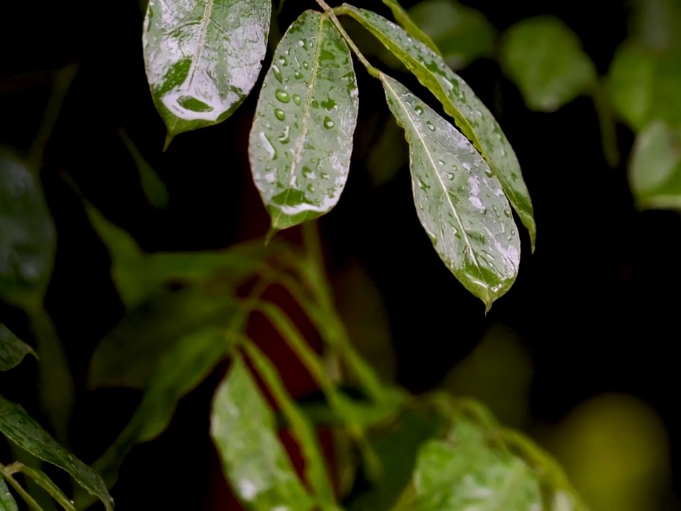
Measured from the camera, the glossy leaf surface at (457, 199) is 27.7 cm away.
Taking its longest dimension, the glossy leaf surface at (457, 199) measures about 5.6 cm.
